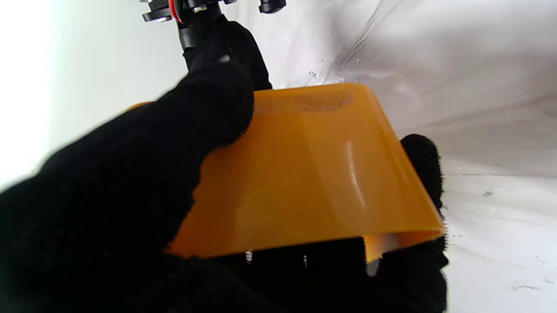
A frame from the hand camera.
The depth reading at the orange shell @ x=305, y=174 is 9.5 cm.
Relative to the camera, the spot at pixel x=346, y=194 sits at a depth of 9.1 cm.
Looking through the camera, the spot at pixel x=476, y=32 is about 14.4 cm away.
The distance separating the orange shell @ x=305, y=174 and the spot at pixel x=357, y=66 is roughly 21.2 cm.
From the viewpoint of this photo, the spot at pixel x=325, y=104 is 10.9 cm away.
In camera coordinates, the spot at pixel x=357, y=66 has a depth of 26.0 cm.
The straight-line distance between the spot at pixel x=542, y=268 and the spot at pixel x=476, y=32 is 19.2 cm.
